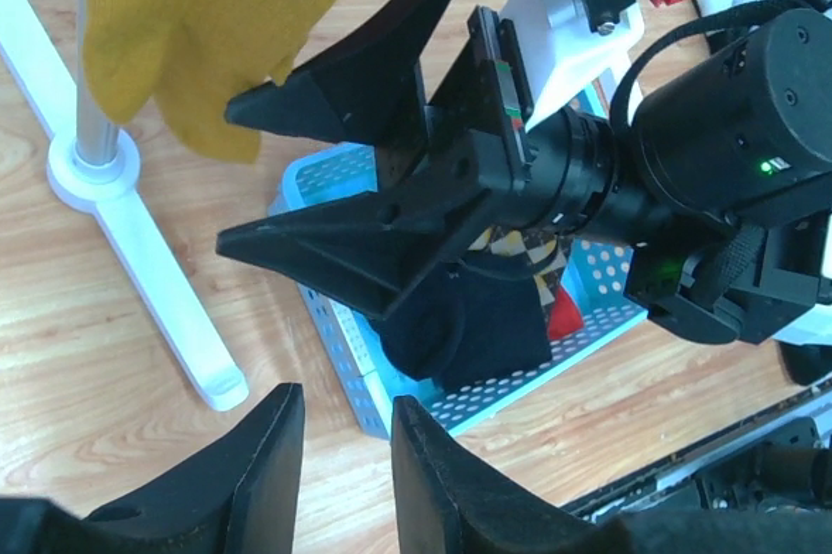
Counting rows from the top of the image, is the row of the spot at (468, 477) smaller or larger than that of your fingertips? larger
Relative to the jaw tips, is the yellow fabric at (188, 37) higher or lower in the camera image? higher
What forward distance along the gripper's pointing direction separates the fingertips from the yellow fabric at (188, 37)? 164 mm
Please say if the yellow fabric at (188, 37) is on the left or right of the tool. left
